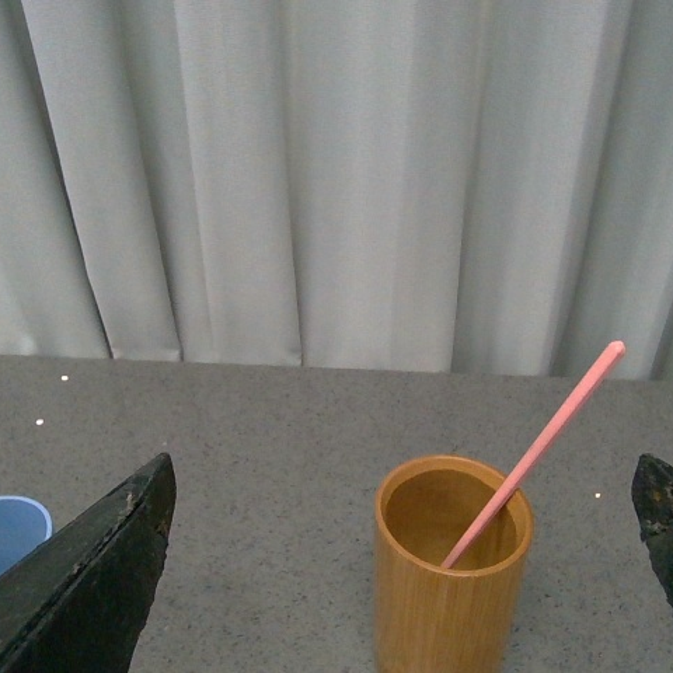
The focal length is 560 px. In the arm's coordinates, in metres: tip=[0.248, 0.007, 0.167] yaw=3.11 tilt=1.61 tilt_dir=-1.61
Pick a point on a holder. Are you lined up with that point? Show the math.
Holder: pixel (453, 617)
Going straight down, the gripper lands: below the picture
Error right in the picture ≈ 0.039 m
Error up in the picture ≈ 0.100 m
Picture right, in the arm's axes = (cos(yaw), sin(yaw)) = (cos(3.11), sin(3.11)) = (-1.000, 0.032)
Picture up, in the arm's axes = (-sin(yaw), cos(yaw)) = (-0.032, -1.000)
Move = error right × picture right + error up × picture up = 0.039 × (-1.000, 0.032) + 0.100 × (-0.032, -1.000) = (-0.042, -0.099) m
Target = tip + move = (0.248, 0.007) + (-0.042, -0.099) = (0.206, -0.092) m
Length of the move = √((-0.042)² + (-0.099)²) = 0.108 m
Lined up (within 0.02 m)? 0.108 ≥ 0.02, so no
